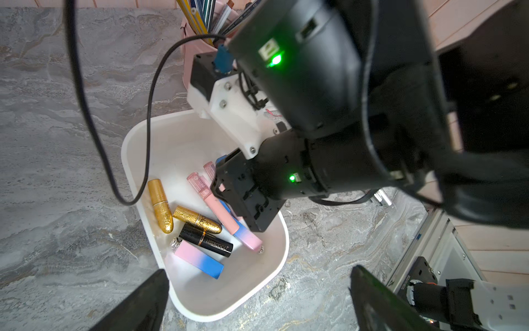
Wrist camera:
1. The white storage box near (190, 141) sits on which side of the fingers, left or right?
I'm going with left.
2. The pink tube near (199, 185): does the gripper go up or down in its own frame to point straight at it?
It's down.
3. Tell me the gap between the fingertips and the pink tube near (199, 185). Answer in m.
0.217 meters in a straight line.
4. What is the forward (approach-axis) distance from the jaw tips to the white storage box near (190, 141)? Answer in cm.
24.1 centimeters.
